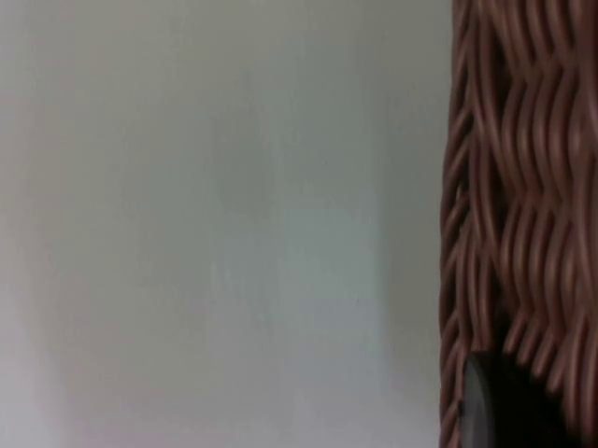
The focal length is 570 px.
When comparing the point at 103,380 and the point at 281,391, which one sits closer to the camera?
the point at 103,380

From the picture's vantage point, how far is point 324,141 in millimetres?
261

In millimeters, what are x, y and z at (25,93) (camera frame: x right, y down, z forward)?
(-101, -52, 212)

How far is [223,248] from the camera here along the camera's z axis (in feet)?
0.805

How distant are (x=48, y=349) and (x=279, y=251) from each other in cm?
10.0

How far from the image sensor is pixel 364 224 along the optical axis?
27.2 cm

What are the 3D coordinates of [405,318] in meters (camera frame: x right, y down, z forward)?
(0.051, 0.042, 0.286)

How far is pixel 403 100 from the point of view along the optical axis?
276 millimetres

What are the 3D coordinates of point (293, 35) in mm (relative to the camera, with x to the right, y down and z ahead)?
(-4, -87, 252)

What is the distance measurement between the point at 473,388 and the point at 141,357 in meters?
0.152

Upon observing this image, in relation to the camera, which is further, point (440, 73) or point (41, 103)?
point (440, 73)

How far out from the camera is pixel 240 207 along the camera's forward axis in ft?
0.811

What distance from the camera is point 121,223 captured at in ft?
0.748

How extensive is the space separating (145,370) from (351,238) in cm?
10.8

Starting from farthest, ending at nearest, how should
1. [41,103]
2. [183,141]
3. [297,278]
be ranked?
[297,278], [183,141], [41,103]

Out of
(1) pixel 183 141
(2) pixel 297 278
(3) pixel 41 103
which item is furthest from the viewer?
(2) pixel 297 278

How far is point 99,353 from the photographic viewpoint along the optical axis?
228mm

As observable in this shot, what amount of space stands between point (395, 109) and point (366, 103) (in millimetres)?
16

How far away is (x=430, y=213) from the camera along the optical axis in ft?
0.942

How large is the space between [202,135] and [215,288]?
0.213 feet

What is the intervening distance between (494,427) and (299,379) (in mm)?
163

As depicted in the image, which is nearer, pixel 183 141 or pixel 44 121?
pixel 44 121

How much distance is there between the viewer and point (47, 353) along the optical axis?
220 millimetres
